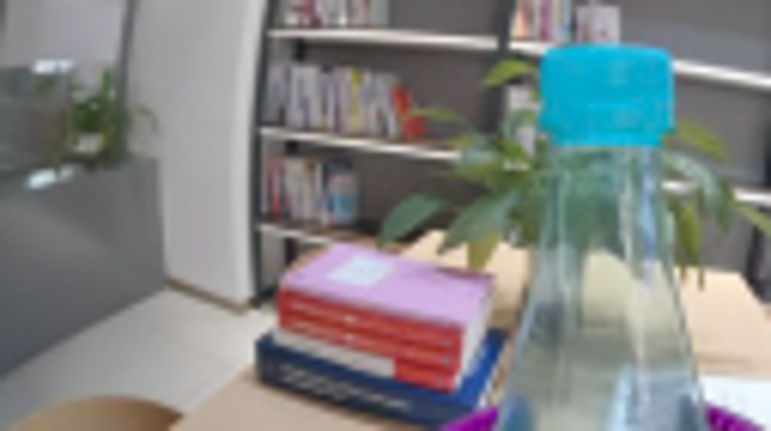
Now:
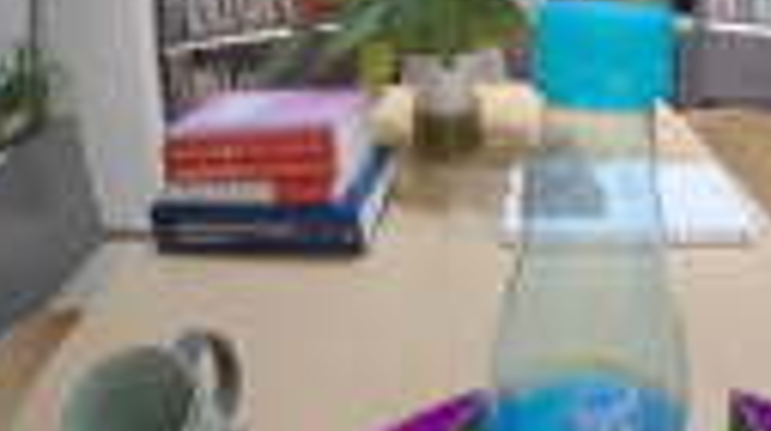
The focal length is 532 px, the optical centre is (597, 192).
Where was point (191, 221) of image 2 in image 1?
[301, 368]
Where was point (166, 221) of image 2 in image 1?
[275, 360]
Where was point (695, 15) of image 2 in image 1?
out of view
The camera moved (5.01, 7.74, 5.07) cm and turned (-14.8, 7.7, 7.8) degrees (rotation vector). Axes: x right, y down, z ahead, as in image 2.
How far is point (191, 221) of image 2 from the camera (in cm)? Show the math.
In image 1: (301, 368)
Lens distortion: too large to triangulate
Depth ≈ 40.1 cm
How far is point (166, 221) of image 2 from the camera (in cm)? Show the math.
In image 1: (275, 360)
Lens distortion: too large to triangulate
Depth ≈ 39.6 cm
